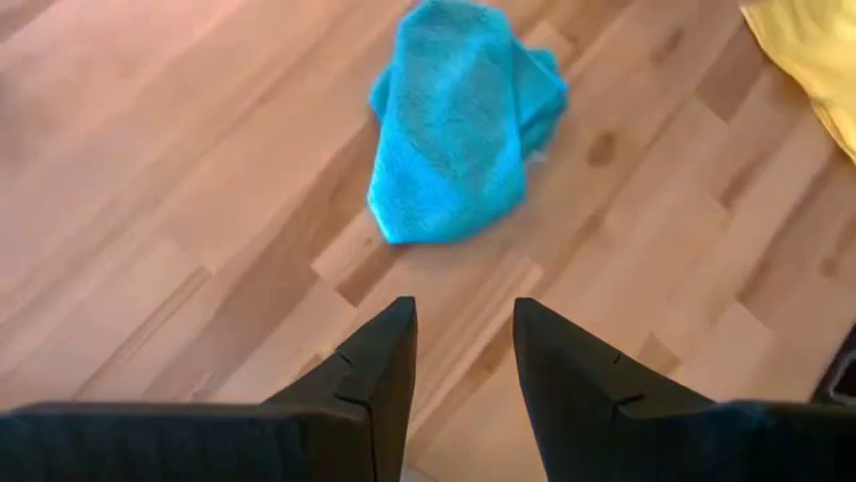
Along the approach axis only, how far from the fingertips to the teal towel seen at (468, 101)?

About 237 mm

